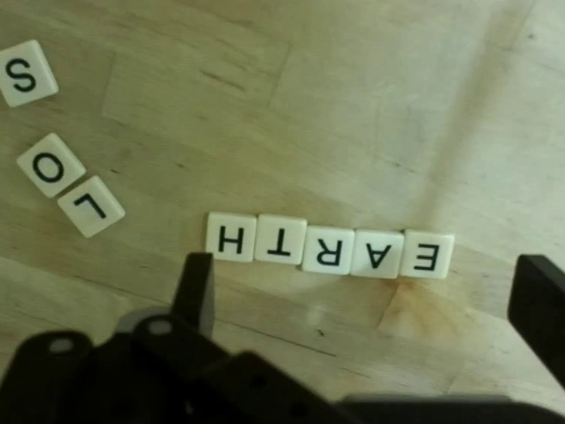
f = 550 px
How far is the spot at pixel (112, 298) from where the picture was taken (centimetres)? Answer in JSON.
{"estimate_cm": 22.5}

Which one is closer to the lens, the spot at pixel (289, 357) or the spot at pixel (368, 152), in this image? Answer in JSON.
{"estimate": "spot at pixel (368, 152)"}

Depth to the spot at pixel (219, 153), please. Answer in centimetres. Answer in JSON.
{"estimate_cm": 20.3}

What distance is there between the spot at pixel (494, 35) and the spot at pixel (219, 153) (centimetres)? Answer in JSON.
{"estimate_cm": 10.2}

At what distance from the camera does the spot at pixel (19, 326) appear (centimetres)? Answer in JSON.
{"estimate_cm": 22.9}

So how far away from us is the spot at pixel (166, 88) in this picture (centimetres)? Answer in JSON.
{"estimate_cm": 19.4}

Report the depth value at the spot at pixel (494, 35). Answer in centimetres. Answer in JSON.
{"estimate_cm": 18.9}

